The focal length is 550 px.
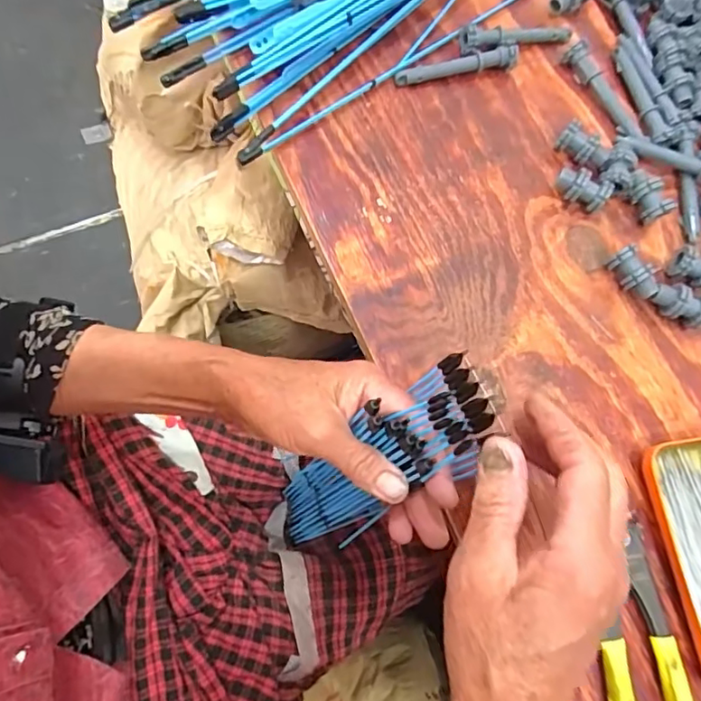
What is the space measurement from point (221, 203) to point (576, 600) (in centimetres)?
56.4

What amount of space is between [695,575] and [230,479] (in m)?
0.375

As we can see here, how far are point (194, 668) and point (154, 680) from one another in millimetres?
30

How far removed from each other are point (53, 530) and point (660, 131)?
555 millimetres

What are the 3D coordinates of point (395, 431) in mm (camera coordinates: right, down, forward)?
(24, 43, 293)

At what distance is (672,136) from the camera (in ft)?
1.400

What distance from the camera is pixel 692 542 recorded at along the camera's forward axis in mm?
346

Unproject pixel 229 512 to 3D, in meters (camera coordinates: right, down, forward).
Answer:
(-0.113, 0.151, 0.517)

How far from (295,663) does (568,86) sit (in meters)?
0.536

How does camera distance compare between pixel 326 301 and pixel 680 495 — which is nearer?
pixel 680 495

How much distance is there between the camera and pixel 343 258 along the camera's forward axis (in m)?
0.378

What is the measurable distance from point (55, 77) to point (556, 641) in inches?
61.23

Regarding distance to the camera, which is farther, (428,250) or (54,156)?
(54,156)

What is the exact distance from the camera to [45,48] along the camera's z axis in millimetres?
1348

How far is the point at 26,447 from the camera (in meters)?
0.348

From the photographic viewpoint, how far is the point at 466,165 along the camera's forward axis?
0.415m

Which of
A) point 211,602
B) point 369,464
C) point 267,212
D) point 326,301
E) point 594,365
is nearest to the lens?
point 369,464

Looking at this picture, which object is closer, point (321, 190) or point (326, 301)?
point (321, 190)

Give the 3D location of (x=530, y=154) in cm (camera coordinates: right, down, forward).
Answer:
(13.9, -15.1, 42.7)

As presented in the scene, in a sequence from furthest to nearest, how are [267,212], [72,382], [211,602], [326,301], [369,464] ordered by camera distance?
[326,301], [267,212], [211,602], [72,382], [369,464]

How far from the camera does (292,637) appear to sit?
485 millimetres

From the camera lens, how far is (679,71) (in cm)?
44.5

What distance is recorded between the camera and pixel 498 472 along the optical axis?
250 mm
